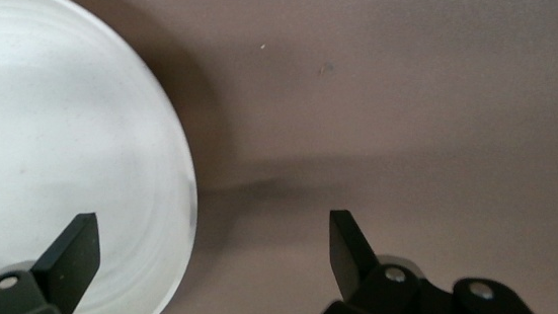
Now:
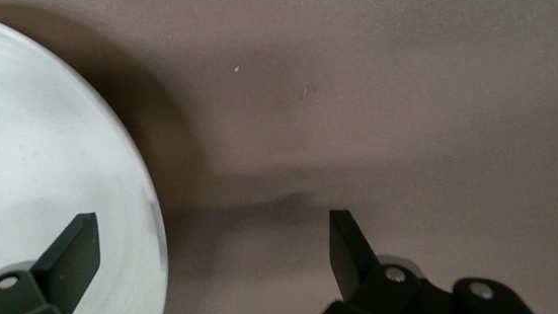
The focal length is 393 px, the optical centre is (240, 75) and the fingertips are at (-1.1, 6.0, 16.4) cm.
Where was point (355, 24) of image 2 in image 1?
[370, 11]
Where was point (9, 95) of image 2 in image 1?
[57, 63]
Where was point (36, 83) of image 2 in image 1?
[84, 52]
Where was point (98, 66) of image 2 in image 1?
[141, 38]
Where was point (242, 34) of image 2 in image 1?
[269, 16]
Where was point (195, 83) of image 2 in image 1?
[226, 58]
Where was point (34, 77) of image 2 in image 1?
[82, 47]
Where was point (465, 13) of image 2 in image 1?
[466, 6]
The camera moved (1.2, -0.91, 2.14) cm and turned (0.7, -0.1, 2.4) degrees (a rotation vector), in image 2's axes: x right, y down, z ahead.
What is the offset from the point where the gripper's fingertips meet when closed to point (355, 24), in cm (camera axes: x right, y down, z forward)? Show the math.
Same point in image 1: (370, 11)
Lens distortion: small
Corrected for the turn = (370, 11) rotated by (-0.7, 0.1, -2.4) degrees = (368, 10)
Shift in y = 10 - 24 = -14 px
Pixels from centre = 10 - 75 = -65 px
Depth = (focal length × move down - pixels from centre × move ahead) / shift = (393 × (-0.91) - (-65) × 2.14) / (-14) = (-357.63 - (-139.1)) / (-14) = -218.53 / (-14) = 15.6 cm
Right of the camera = (x - centre x) × depth / focal length = (355 - 240) × 15.6 / 393 = 4.6 cm
Down from the camera = (y - centre y) × depth / focal length = (24 - 75) × 15.6 / 393 = -2.0 cm
Offset = (right, down, depth) - fingertips = (4.6, -2.0, 15.6) - (-1.1, 6.0, 16.4) = (5.7, -8.0, -0.8) cm
Would closing now pinch that exact spot? no
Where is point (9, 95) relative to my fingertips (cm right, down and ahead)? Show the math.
Same point in image 1: (57, 63)
Lens distortion: small
Corrected for the turn = (57, 63) rotated by (-0.7, 0.1, -2.4) degrees = (58, 75)
Shift in x = 58 - 9 = 49 px
Pixels from centre = 58 - 240 = -182 px
Depth = (focal length × move right - pixels from centre × move ahead) / shift = (393 × 1.2 - (-182) × 2.14) / 49 = (471.6 - (-389.48)) / 49 = 861.08 / 49 = 17.6 cm
Right of the camera = (x - centre x) × depth / focal length = (9 - 240) × 17.6 / 393 = -10.3 cm
Down from the camera = (y - centre y) × depth / focal length = (95 - 75) × 17.6 / 393 = 0.9 cm
Offset = (right, down, depth) - fingertips = (-10.3, 0.9, 17.6) - (-1.1, 6.0, 16.4) = (-9.2, -5.1, 1.2) cm
Would closing now pinch that exact spot? no
